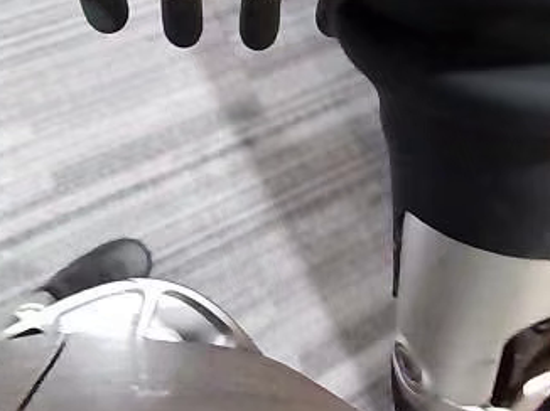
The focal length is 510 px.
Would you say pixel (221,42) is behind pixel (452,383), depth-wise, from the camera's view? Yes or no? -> Yes.
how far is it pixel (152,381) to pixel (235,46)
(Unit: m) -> 0.597m.
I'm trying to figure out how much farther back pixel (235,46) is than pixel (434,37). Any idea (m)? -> 0.610m.
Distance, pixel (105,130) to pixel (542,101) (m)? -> 0.600m.
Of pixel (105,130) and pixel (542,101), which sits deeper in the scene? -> Pixel (105,130).
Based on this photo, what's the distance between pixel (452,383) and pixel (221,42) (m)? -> 0.634m.
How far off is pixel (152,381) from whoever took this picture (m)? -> 0.137m.
